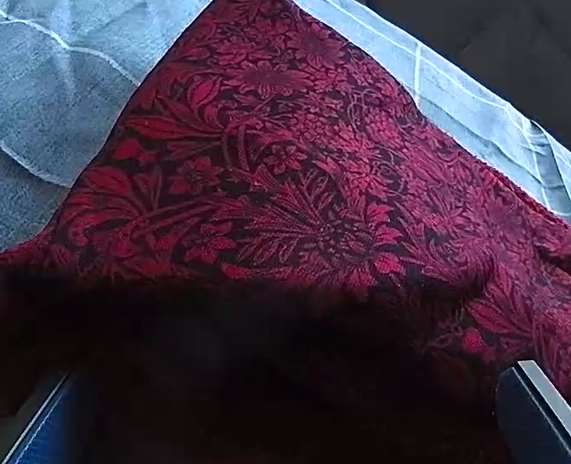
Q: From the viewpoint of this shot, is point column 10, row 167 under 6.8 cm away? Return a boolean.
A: False
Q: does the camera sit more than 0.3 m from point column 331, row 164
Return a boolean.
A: False
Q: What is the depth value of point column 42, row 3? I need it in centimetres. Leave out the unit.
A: 22.2
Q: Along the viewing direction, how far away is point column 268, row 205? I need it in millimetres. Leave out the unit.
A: 125
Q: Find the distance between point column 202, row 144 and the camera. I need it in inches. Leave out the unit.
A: 5.2
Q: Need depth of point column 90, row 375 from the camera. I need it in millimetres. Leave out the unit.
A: 109
